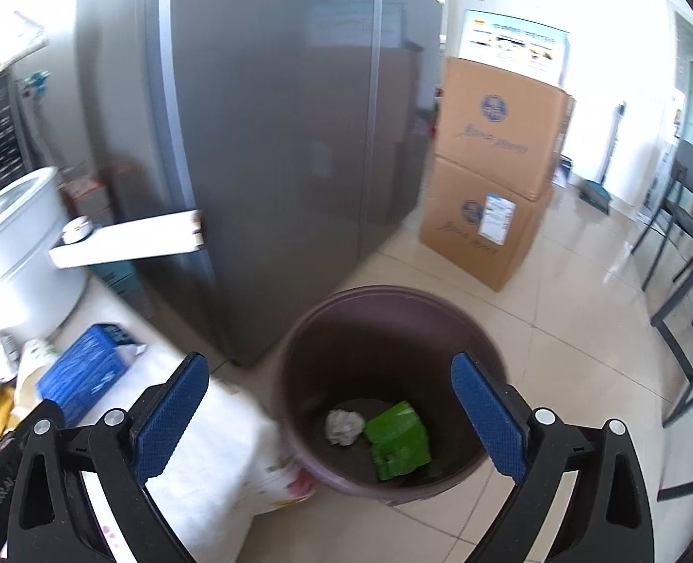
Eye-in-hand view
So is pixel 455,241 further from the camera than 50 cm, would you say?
Yes.
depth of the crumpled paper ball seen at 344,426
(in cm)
About 48.5 cm.
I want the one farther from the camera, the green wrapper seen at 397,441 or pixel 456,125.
Pixel 456,125.
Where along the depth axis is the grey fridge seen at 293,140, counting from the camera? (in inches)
About 15.6 in.
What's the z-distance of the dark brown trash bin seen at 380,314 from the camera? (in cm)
About 40.8 cm.
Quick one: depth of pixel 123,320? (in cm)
About 28.7 cm.
